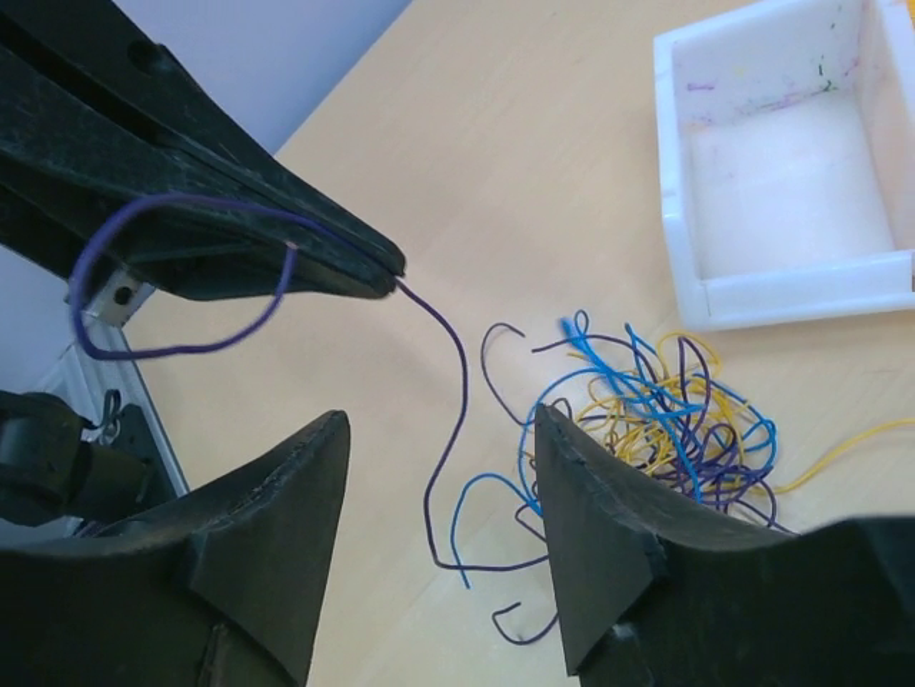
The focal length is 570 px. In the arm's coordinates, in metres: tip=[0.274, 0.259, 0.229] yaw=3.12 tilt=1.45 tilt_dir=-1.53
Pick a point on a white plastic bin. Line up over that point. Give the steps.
White plastic bin: at (787, 96)
Spot straight below the gripper: (621, 563)
Offset right in the image ≈ 0.156 m
Offset up in the image ≈ 0.263 m
Image right, in the arm's axes = (cos(yaw), sin(yaw)) = (cos(3.12), sin(3.12)) = (-1.000, 0.022)
Image up, in the arm's axes = (-sin(yaw), cos(yaw)) = (-0.022, -1.000)
Move = offset right * image right + offset up * image up = 0.156 * (-1.000, 0.022) + 0.263 * (-0.022, -1.000) = (-0.162, -0.260) m
Target = tip + move = (0.274, 0.259) + (-0.162, -0.260) = (0.112, -0.001) m
Distance to move = sqrt((-0.162)^2 + (-0.260)^2) = 0.306 m
Lined up before the move (within 0.02 m)? 0.306 >= 0.02, so no
